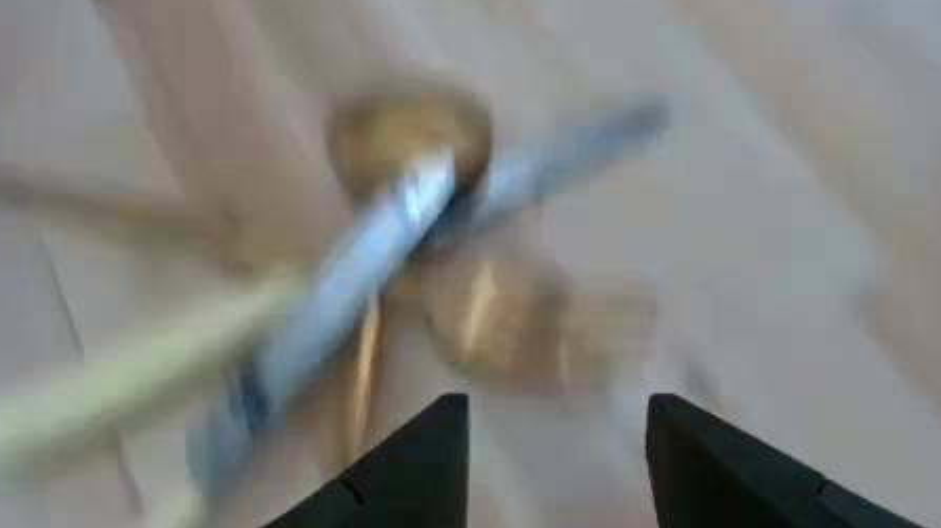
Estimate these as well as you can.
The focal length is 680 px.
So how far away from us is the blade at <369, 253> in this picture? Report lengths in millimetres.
181 millimetres.
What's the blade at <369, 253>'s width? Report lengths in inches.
0.6 inches.
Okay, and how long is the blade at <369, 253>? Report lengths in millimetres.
111 millimetres.
